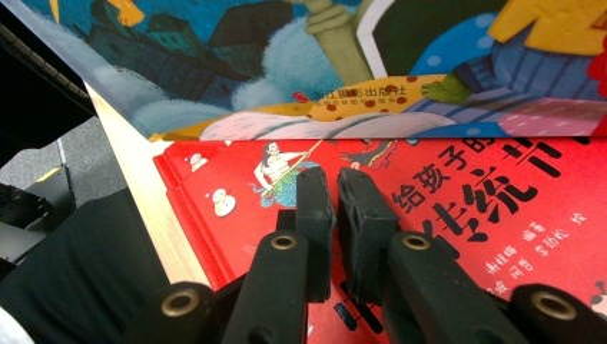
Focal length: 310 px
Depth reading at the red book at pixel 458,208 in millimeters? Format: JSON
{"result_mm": 103}
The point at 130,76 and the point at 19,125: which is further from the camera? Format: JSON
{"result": "point at 19,125"}
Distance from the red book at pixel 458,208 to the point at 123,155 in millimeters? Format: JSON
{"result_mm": 221}
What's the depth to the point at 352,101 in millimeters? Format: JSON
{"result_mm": 108}
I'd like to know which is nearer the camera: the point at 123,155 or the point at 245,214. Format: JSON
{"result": "point at 245,214"}
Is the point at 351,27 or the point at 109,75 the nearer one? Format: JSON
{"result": "point at 351,27"}
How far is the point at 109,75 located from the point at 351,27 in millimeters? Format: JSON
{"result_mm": 94}
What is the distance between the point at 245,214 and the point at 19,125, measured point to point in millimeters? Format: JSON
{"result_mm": 1257}
